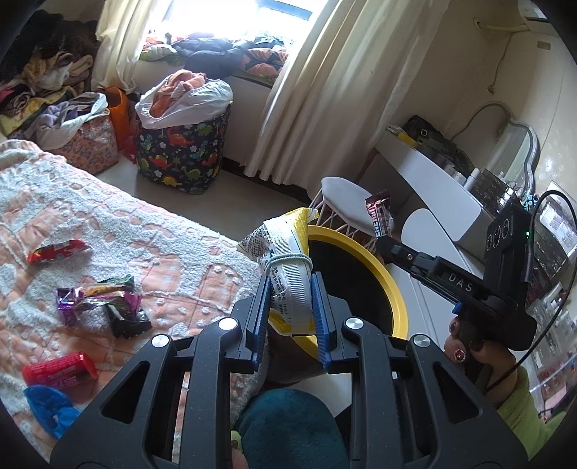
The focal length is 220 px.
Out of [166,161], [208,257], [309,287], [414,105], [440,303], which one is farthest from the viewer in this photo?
[414,105]

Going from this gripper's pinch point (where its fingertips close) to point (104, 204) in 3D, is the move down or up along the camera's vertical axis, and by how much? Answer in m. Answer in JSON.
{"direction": "up", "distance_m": 0.075}

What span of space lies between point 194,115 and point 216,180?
1.752 feet

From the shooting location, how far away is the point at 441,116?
1.094m

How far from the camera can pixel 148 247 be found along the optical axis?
262 millimetres

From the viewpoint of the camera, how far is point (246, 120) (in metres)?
1.214

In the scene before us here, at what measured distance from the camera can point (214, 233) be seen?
350 millimetres

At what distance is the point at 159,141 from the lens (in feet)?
2.893

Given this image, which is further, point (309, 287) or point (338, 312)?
point (309, 287)

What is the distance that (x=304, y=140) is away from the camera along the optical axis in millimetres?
1196

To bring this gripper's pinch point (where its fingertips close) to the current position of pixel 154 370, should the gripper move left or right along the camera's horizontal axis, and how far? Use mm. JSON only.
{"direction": "left", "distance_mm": 40}

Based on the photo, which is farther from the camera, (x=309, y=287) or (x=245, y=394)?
(x=245, y=394)

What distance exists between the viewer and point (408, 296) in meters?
0.623

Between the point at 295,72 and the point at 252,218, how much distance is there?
83.0 cm

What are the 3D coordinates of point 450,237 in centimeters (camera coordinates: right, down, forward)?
(48.4, 2.4, 53.3)

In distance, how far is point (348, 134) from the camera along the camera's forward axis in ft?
3.700

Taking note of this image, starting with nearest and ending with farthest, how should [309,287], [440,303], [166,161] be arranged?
[309,287], [440,303], [166,161]

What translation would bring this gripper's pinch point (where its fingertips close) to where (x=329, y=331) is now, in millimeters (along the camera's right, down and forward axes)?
(15, 1, -58)

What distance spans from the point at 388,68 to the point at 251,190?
1.123 meters

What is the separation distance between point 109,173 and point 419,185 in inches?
63.18

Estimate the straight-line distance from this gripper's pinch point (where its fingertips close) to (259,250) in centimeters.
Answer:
3.0

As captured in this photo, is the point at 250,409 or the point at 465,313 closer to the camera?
the point at 465,313

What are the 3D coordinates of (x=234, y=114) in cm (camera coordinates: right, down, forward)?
(-32.6, -70.0, 119.6)

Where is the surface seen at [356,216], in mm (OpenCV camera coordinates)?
(239, -46, 751)

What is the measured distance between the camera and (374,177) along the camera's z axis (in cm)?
134.6

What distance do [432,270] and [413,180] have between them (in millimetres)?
816

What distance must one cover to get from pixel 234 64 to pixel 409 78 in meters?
1.018
